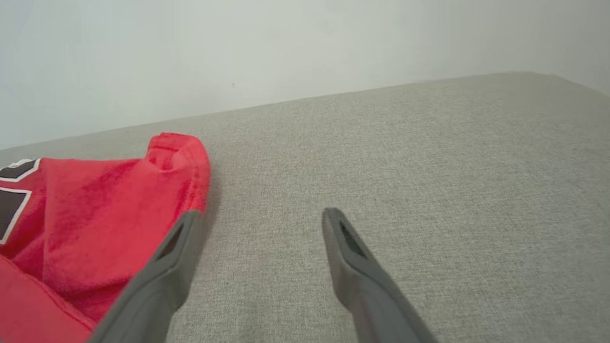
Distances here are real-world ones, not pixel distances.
| straight-line distance the spot at (128, 295) to the spot at (164, 124) | 41.1 centimetres. |
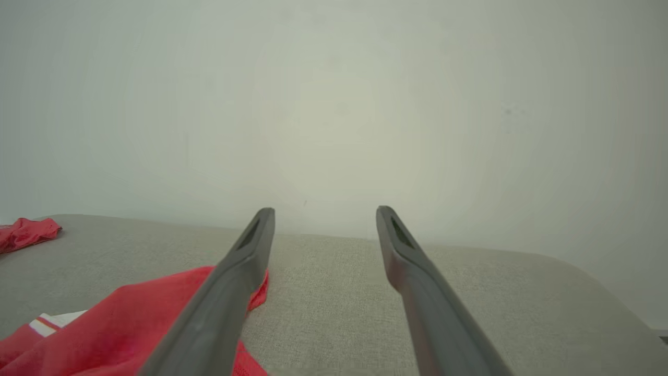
| straight-line distance the spot at (372, 56) to the garment located at (130, 324) | 49.4 centimetres. |
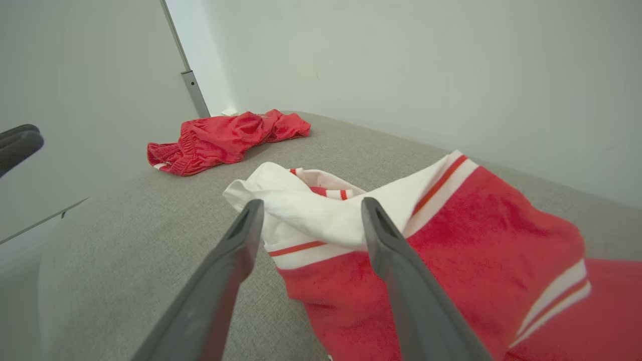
| straight-line distance the spot at (154, 218) to the spot at (344, 14) | 52.8 centimetres. |
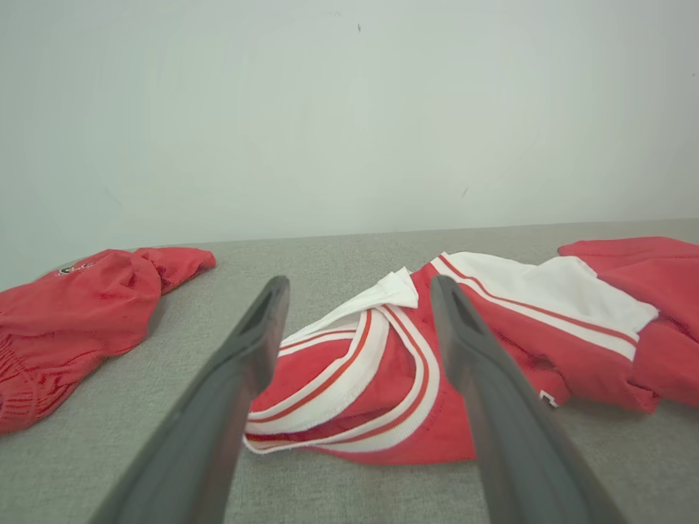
| straight-line distance the spot at (593, 182) to the garment located at (354, 378) | 65.4 centimetres. |
